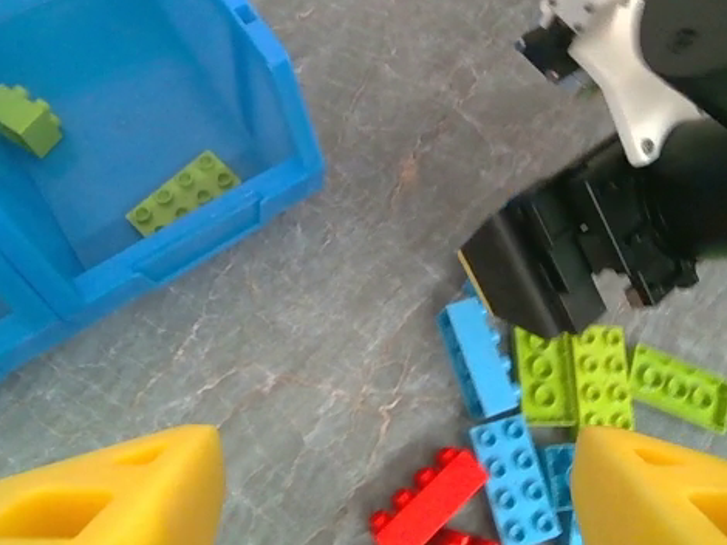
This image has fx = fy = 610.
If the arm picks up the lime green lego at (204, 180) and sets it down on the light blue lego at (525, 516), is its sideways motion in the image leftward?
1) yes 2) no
2)
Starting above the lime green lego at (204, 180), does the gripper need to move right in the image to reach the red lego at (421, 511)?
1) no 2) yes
2)
